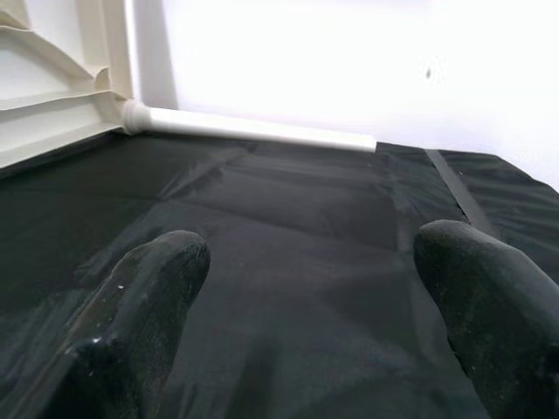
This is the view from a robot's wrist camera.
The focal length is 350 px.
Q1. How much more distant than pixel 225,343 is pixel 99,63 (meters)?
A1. about 0.297 metres

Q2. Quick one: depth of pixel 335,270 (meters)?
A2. about 0.253 metres

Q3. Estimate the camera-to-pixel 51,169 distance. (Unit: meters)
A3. about 0.419 metres

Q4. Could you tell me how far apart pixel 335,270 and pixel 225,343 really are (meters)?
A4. about 0.099 metres

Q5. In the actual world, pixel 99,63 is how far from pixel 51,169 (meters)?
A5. about 0.169 metres

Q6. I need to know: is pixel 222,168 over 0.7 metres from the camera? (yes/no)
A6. no

